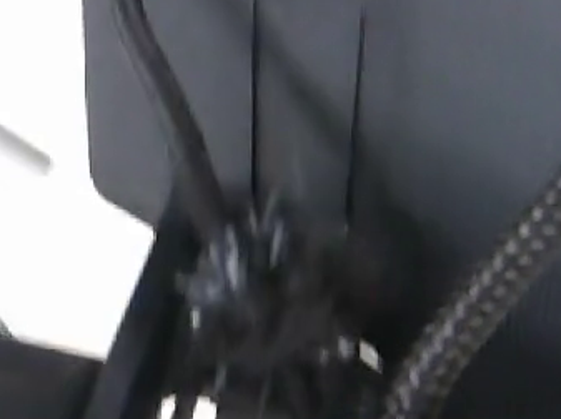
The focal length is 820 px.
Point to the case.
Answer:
(505,50)

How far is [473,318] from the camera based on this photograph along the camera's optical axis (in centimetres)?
9.6

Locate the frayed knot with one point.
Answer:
[252,286]

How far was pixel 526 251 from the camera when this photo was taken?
9.4 centimetres

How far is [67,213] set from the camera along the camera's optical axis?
469mm

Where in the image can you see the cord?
[536,236]

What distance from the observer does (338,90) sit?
16.1 centimetres

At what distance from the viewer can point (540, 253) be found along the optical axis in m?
0.094

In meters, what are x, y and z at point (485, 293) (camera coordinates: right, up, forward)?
(0.024, -0.010, 0.095)

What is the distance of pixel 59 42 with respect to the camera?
43.9 cm

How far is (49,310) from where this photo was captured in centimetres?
51.2

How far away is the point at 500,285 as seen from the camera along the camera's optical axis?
9.5 cm
